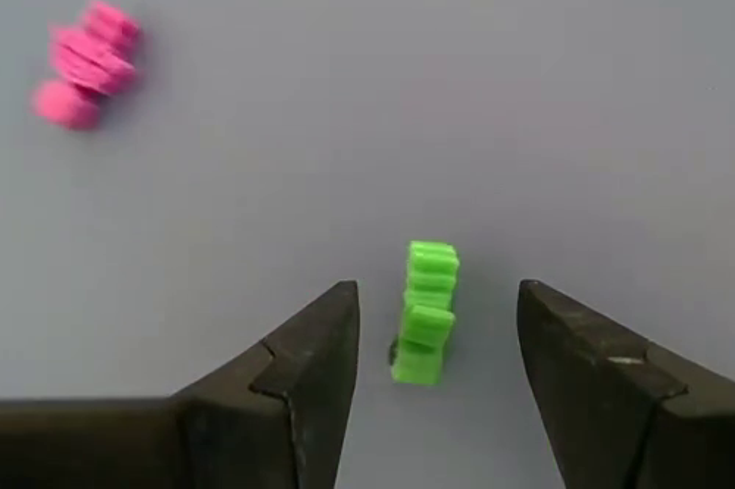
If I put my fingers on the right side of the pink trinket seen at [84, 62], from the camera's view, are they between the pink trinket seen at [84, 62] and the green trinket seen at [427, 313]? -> yes
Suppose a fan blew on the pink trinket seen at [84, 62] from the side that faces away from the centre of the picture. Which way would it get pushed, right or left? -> right
